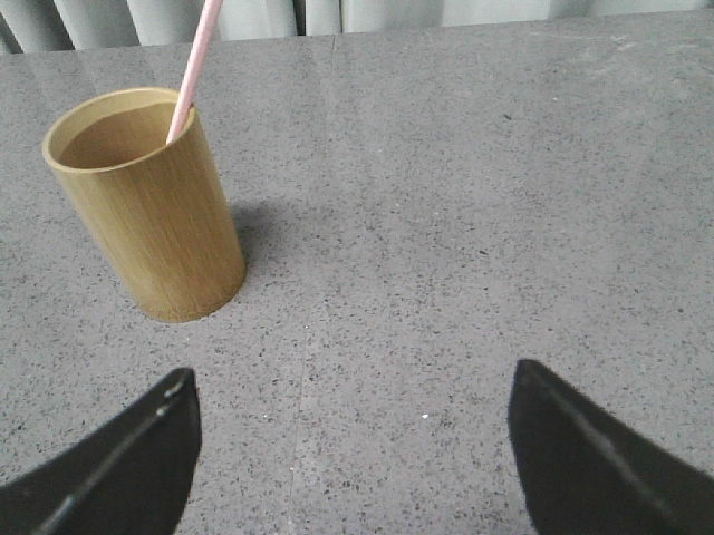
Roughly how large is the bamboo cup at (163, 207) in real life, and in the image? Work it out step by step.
Physical size ≈ 14.4 cm
Edge pixels: (98, 97), (221, 304)
Size in pixels = √((221 - 98)² + (304 - 97)²) = 241 px
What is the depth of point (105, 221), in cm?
29.4
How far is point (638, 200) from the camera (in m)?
0.411
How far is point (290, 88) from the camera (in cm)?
56.3
